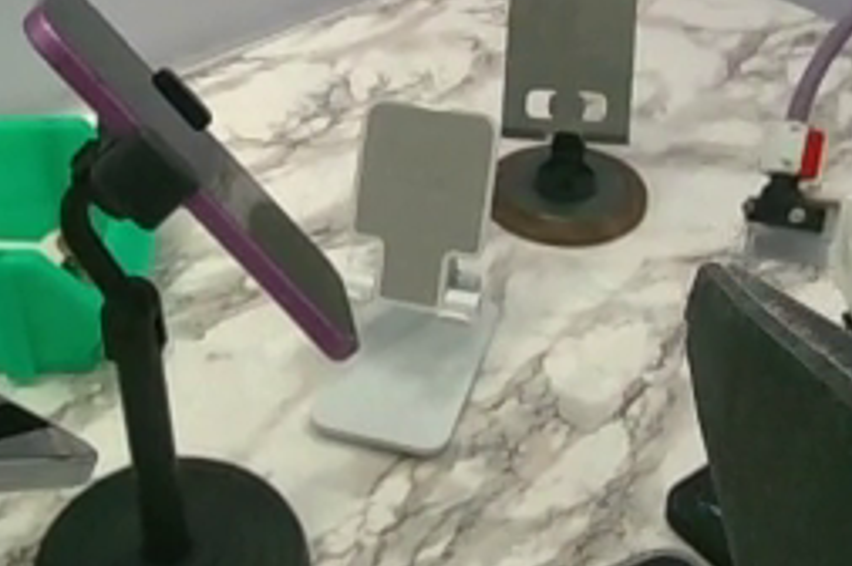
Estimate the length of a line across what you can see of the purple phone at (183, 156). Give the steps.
True span: about 14.6 cm
Endpoints: (37, 2), (355, 337)
Span in pixels = sqrt((355 - 37)^2 + (337 - 2)^2) = 462 px
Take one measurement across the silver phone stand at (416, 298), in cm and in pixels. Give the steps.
True span: about 15.4 cm
Endpoints: (391, 448), (449, 113)
Span in pixels = sqrt((449 - 391)^2 + (448 - 113)^2) = 340 px
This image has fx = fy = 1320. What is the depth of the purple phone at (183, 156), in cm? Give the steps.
Depth = focal length * true span / span in pixels = 1320 * 14.6 / 462 = 41.7 cm
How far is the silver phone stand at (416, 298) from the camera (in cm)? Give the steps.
Depth = focal length * true span / span in pixels = 1320 * 15.4 / 340 = 59.8 cm
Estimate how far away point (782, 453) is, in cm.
11.7
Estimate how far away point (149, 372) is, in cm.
46.8
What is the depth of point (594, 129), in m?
0.705
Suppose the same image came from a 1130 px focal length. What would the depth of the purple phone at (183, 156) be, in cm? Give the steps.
Depth = focal length * true span / span in pixels = 1130 * 14.6 / 462 = 35.7 cm
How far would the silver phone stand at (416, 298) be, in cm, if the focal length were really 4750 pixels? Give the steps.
Depth = focal length * true span / span in pixels = 4750 * 15.4 / 340 = 215.1 cm
